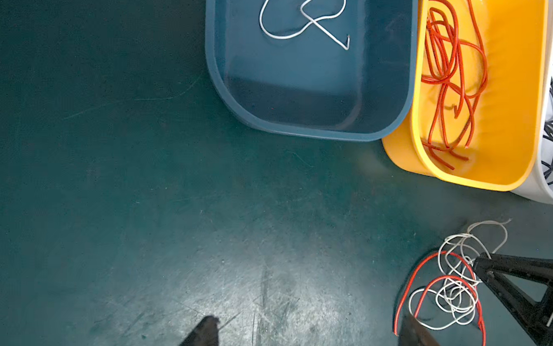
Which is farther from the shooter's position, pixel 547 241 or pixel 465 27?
pixel 547 241

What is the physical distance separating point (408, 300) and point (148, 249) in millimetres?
262

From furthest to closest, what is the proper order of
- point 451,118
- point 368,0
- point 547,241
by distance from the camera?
point 547,241 > point 451,118 > point 368,0

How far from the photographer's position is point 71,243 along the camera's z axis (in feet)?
0.710

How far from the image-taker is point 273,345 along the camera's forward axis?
25.0 centimetres

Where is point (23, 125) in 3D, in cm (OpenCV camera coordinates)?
(-17.1, -3.0, 21.2)

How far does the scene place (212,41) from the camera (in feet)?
0.589

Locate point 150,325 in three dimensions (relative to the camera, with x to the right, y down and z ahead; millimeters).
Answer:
(-97, 112, 227)

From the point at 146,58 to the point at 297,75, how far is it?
12.3 cm

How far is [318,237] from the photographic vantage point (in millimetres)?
262

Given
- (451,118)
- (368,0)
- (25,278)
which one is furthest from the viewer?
(451,118)

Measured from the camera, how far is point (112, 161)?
22.3cm

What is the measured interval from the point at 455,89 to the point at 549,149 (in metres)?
0.201

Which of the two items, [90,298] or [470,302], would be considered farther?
[470,302]

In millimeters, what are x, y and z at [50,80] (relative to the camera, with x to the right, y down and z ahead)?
(-156, -60, 216)

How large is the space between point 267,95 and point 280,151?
0.048m

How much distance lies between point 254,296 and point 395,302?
0.503ft

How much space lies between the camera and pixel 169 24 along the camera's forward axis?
0.235 meters

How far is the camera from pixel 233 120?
0.246 meters

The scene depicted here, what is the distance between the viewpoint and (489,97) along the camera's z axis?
0.304m

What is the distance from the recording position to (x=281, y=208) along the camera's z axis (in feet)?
0.834

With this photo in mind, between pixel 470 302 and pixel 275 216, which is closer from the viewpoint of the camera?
pixel 275 216

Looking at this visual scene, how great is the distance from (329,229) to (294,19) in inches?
7.39
